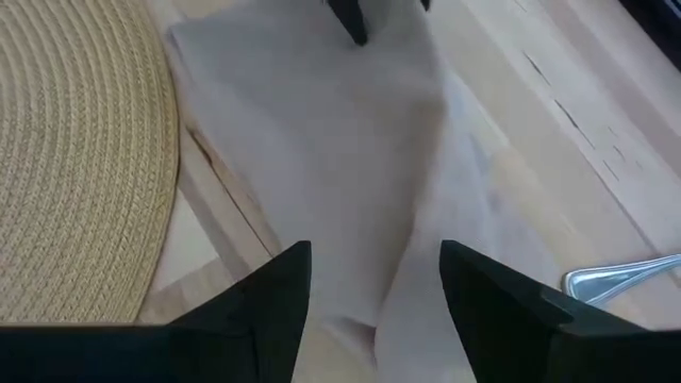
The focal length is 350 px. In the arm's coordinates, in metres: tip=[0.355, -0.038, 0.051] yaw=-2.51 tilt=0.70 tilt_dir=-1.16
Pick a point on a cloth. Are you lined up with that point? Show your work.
Cloth: pixel (330, 116)
Going straight down, the gripper lands at: (341, 270)
Offset right in the picture ≈ -0.007 m
Offset up in the picture ≈ 0.080 m
Picture right, in the arm's axes = (cos(yaw), sin(yaw)) = (cos(-2.51), sin(-2.51)) = (-0.807, -0.590)
Picture up, in the arm's axes = (-sin(yaw), cos(yaw)) = (0.590, -0.807)
Move = offset right × picture right + offset up × picture up = -0.007 × (-0.807, -0.590) + 0.080 × (0.590, -0.807) = (0.053, -0.060) m
Goal = tip + move = (0.355, -0.038) + (0.053, -0.060) = (0.408, -0.098) m
Distance to move = √(0.053² + (-0.060)²) = 0.080 m
Lined up (within 0.02 m)? 0.080 ≥ 0.02, so no
